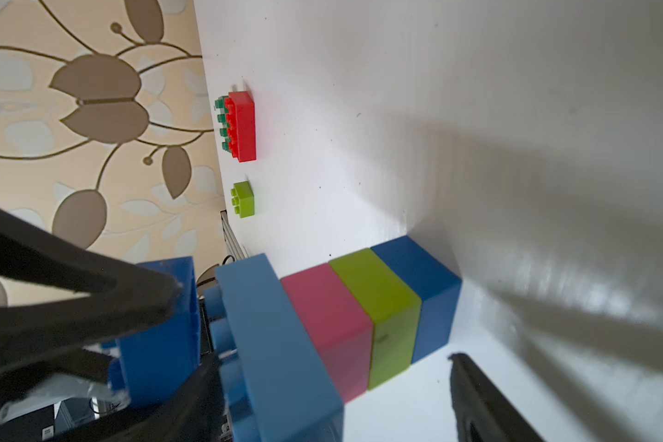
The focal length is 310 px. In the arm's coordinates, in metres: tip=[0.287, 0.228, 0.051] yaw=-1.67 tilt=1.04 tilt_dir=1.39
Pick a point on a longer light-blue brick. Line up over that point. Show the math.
Longer light-blue brick: at (279, 360)
Going straight down, the gripper lands at: (343, 370)
Error right in the image ~ 0.005 m (as if seen from straight overhead; perspective puts the point's pixel left of the landing spot)
Error up in the image ~ 0.021 m
Image right, in the arm's axes = (cos(yaw), sin(yaw)) = (cos(-1.67), sin(-1.67)) = (-0.099, -0.995)
Image up, in the arm's axes = (-sin(yaw), cos(yaw)) = (0.995, -0.099)
Move = error right * image right + error up * image up = 0.005 * (-0.099, -0.995) + 0.021 * (0.995, -0.099) = (0.020, -0.007) m
Goal = tip + move = (0.287, 0.228) + (0.020, -0.007) = (0.307, 0.221) m
Length of the move = sqrt(0.020**2 + (-0.007)**2) = 0.021 m
Already lined up (within 0.02 m)? 0.021 >= 0.02, so no
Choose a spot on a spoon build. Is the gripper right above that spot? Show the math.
Spoon build: at (328, 321)
Going straight down, the gripper lands at: (343, 370)
Error right in the image ~ -0.001 m
Error up in the image ~ 0.020 m
Image right, in the arm's axes = (cos(yaw), sin(yaw)) = (cos(-1.67), sin(-1.67)) = (-0.099, -0.995)
Image up, in the arm's axes = (-sin(yaw), cos(yaw)) = (0.995, -0.099)
Move = error right * image right + error up * image up = -0.001 * (-0.099, -0.995) + 0.020 * (0.995, -0.099) = (0.020, -0.001) m
Goal = tip + move = (0.287, 0.228) + (0.020, -0.001) = (0.307, 0.227) m
Length of the move = sqrt(0.020**2 + (-0.001)**2) = 0.02002 m
Lined up (within 0.02 m)? 0.02002 >= 0.02, so no
